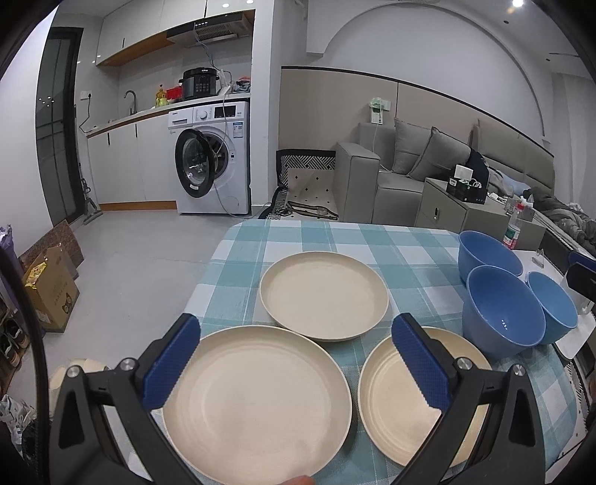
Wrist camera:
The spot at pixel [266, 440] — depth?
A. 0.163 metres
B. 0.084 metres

A

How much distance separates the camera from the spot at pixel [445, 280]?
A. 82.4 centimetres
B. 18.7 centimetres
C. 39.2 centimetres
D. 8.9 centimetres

C

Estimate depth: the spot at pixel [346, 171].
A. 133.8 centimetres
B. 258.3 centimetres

A

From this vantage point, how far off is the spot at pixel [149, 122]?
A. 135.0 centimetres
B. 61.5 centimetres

A

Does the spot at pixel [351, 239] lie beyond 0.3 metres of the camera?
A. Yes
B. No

A

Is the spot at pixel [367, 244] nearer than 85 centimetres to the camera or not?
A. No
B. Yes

B

